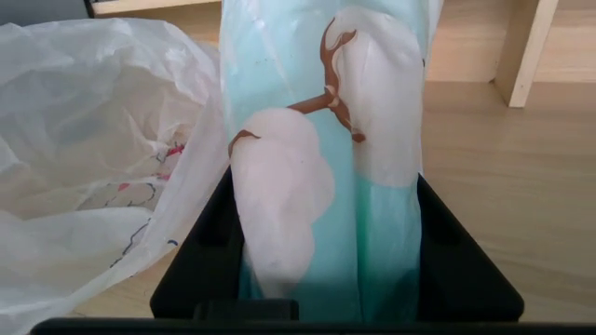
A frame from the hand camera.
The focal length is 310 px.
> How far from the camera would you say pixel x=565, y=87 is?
about 16.7 in
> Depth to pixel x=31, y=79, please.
about 12.0 in
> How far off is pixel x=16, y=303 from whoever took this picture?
about 7.3 in
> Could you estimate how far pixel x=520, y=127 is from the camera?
about 13.9 in
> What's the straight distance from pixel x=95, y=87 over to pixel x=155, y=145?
about 3.8 in
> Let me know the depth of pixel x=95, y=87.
about 14.1 in
